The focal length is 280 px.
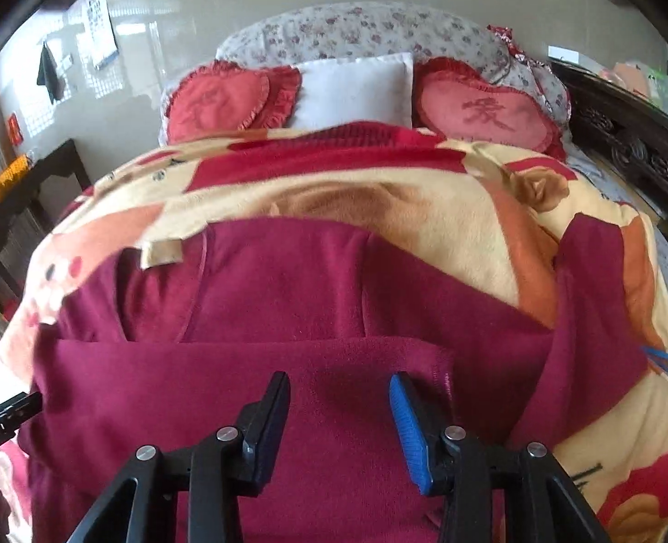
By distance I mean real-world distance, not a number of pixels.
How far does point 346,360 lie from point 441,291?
68 millimetres

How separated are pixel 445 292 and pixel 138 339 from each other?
218 millimetres

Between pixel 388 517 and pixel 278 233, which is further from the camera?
pixel 278 233

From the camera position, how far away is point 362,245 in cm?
15.5

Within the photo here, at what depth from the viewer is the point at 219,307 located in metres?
0.162

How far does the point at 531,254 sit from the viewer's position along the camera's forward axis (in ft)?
0.575

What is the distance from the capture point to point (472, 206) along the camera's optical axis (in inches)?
8.12

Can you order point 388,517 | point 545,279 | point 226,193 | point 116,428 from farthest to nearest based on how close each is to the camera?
1. point 226,193
2. point 545,279
3. point 116,428
4. point 388,517

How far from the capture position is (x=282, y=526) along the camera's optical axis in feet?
0.311

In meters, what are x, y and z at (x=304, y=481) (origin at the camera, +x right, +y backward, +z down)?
(-0.014, -0.103, 0.095)

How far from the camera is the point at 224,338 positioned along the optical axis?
152 millimetres

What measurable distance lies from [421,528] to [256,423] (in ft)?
0.323

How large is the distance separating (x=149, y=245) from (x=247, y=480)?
196 millimetres

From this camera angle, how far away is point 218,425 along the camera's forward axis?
126 mm

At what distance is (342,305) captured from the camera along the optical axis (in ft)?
0.456

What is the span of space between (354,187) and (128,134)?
5.016 ft

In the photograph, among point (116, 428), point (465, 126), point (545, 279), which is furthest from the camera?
point (465, 126)

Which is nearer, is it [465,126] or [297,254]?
[297,254]

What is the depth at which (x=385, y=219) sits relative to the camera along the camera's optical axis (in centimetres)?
19.8

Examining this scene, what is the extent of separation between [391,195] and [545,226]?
23.7 centimetres

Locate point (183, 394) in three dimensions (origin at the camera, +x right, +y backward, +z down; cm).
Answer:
(-8.9, -13.7, 6.9)

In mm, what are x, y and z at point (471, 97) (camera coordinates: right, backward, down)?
(342, -560, -457)

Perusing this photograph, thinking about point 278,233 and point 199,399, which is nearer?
point 199,399
